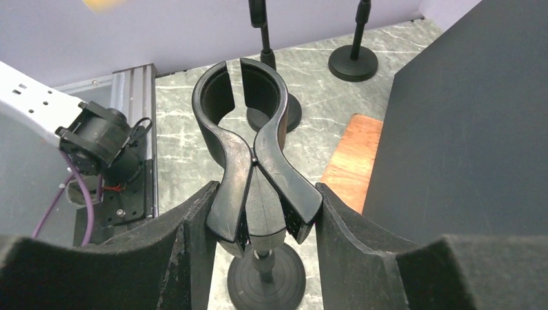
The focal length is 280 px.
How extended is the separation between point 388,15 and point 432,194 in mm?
611

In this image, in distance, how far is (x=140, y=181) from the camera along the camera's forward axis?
484mm

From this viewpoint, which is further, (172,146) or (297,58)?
(297,58)

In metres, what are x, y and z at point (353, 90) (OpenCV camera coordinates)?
(0.156, -0.134, 0.591)

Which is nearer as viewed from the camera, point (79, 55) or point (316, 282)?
point (316, 282)

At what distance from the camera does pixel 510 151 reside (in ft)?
0.796

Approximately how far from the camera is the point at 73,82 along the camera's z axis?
2.140 ft

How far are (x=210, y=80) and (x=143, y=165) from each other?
41.6cm

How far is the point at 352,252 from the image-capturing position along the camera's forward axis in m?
0.067

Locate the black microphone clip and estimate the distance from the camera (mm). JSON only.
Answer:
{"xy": [239, 174], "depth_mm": 121}

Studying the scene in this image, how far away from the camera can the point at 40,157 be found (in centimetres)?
53.5

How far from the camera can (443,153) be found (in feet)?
1.046

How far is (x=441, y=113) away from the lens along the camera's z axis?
36.0 cm

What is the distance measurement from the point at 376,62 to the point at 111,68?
60.8 cm

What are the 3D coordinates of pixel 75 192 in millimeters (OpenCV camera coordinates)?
(-349, 67, 475)

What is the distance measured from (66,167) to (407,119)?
608 mm

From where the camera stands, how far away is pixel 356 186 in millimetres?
454

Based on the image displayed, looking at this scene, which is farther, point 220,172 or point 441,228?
point 220,172
